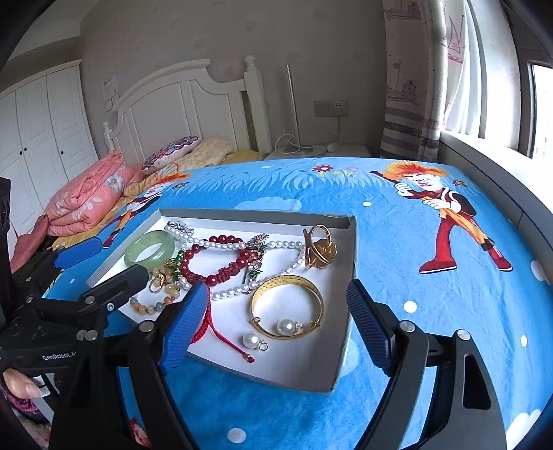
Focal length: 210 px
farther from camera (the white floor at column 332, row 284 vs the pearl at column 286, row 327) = white floor
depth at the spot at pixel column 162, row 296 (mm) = 196
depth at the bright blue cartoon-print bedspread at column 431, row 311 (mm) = 139
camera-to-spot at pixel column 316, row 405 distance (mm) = 104
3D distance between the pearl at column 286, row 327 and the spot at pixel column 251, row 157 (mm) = 1023
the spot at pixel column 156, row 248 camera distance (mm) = 269
